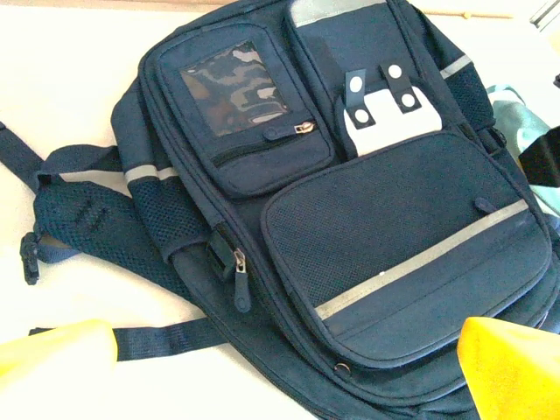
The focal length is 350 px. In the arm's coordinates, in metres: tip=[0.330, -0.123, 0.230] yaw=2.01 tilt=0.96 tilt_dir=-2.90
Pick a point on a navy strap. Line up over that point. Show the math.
Navy strap: pixel (138, 343)
Going straight down, the gripper lands at: (215, 371)
Offset right in the picture ~ -0.062 m
Offset up in the picture ~ 0.019 m
Picture right, in the arm's axes = (cos(yaw), sin(yaw)) = (cos(2.01), sin(2.01)) = (-0.425, 0.905)
Picture up, in the arm's axes = (-sin(yaw), cos(yaw)) = (-0.905, -0.425)
Move = offset right * picture right + offset up * picture up = -0.062 * (-0.425, 0.905) + 0.019 * (-0.905, -0.425) = (0.009, -0.064) m
Goal = tip + move = (0.330, -0.123) + (0.009, -0.064) = (0.339, -0.187) m
Length of the move = sqrt(0.009**2 + (-0.064)**2) = 0.065 m
Already lined up (within 0.02 m)? 0.065 >= 0.02, so no
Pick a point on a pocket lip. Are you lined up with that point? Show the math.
Pocket lip: pixel (284, 271)
Going straight down, the gripper lands at: (215, 371)
Offset right in the picture ~ 0.035 m
Offset up in the picture ~ 0.059 m
Picture right, in the arm's axes = (cos(yaw), sin(yaw)) = (cos(2.01), sin(2.01)) = (-0.425, 0.905)
Picture up, in the arm's axes = (-sin(yaw), cos(yaw)) = (-0.905, -0.425)
Move = offset right * picture right + offset up * picture up = 0.035 * (-0.425, 0.905) + 0.059 * (-0.905, -0.425) = (-0.068, 0.007) m
Goal = tip + move = (0.330, -0.123) + (-0.068, 0.007) = (0.262, -0.116) m
Length of the move = sqrt((-0.068)**2 + 0.007**2) = 0.068 m
Lined up (within 0.02 m)? 0.068 >= 0.02, so no
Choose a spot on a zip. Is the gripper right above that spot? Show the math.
Zip: pixel (281, 136)
Going straight down, the gripper lands at: (215, 371)
Offset right in the picture ~ 0.037 m
Offset up in the picture ~ 0.187 m
Picture right, in the arm's axes = (cos(yaw), sin(yaw)) = (cos(2.01), sin(2.01)) = (-0.425, 0.905)
Picture up, in the arm's axes = (-sin(yaw), cos(yaw)) = (-0.905, -0.425)
Move = offset right * picture right + offset up * picture up = 0.037 * (-0.425, 0.905) + 0.187 * (-0.905, -0.425) = (-0.185, -0.046) m
Goal = tip + move = (0.330, -0.123) + (-0.185, -0.046) = (0.145, -0.169) m
Length of the move = sqrt((-0.185)**2 + (-0.046)**2) = 0.191 m
Lined up (within 0.02 m)? 0.191 >= 0.02, so no
